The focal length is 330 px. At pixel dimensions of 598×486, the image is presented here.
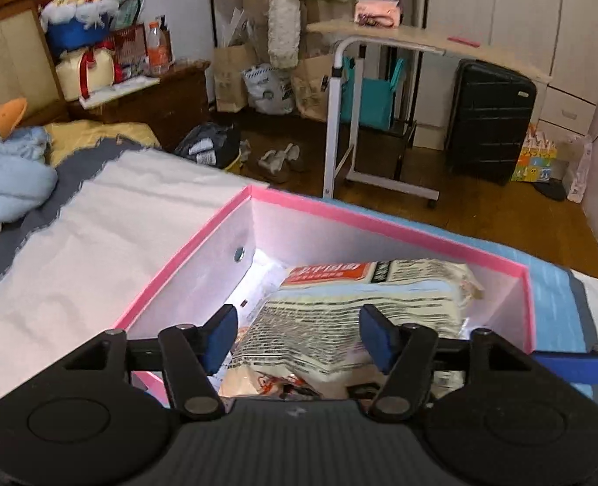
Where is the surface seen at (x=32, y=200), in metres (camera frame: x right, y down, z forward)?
(-0.489, -0.074, 0.446)

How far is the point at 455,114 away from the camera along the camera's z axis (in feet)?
3.935

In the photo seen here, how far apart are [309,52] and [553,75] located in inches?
46.96

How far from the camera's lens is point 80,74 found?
2.228 ft

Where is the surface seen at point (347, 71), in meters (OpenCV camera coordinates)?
(0.182, -0.640, 1.099)

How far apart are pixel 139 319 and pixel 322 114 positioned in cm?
127.5

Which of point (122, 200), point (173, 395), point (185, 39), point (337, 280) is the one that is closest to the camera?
point (173, 395)

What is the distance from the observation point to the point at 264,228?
356 mm

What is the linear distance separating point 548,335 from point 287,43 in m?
1.158

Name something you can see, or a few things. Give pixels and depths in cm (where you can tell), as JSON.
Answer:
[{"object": "bed", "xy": [72, 248], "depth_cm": 40.4}, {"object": "cream snack packet", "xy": [355, 314]}, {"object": "pink box", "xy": [379, 223], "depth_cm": 28.7}]

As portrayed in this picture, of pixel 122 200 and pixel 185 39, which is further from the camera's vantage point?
pixel 185 39

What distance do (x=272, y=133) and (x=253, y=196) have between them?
1.323 m

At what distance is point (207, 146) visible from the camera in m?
0.910

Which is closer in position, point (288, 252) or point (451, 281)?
point (451, 281)

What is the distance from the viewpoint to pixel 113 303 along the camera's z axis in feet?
1.130

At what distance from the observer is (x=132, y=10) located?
2.641 ft

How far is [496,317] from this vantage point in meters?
0.270

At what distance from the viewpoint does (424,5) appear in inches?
41.23
